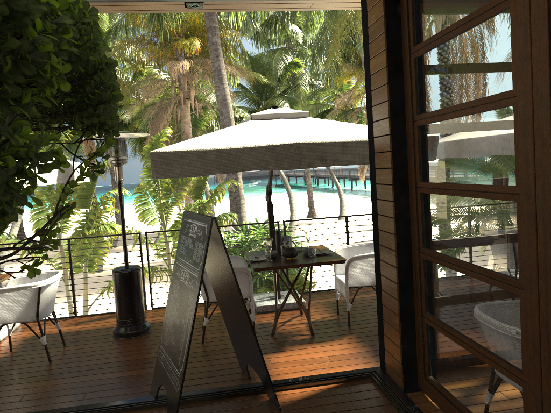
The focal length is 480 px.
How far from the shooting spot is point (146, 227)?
38.7 m

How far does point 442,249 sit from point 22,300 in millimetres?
3691

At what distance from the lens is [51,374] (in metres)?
4.20

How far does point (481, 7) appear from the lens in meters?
2.39

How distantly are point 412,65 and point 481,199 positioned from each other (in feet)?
3.70

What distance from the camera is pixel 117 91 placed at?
1115 millimetres

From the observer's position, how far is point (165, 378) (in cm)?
337

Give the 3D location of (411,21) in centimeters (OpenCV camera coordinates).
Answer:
(90, -117, 316)

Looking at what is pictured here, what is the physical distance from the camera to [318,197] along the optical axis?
6069 cm

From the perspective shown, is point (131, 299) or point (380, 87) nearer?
point (380, 87)

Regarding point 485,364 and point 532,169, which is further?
point 485,364

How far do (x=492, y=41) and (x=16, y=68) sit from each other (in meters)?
2.31

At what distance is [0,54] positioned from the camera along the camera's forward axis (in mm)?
566

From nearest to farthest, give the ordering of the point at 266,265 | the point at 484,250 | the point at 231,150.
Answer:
the point at 484,250
the point at 231,150
the point at 266,265

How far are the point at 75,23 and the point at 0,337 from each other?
17.1 feet

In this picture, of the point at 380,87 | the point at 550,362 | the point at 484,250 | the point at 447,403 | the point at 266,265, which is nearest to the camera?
the point at 550,362

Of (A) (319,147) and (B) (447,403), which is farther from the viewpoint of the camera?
(A) (319,147)

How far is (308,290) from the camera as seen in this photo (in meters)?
9.91

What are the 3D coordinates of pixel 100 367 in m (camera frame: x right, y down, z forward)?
(-1.57, 1.53, 4.28)

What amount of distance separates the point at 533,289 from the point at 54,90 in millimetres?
2151

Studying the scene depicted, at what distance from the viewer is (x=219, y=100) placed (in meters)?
12.0

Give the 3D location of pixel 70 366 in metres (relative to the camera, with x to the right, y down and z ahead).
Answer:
(-1.87, 1.54, 4.35)

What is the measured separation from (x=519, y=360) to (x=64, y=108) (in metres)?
2.29
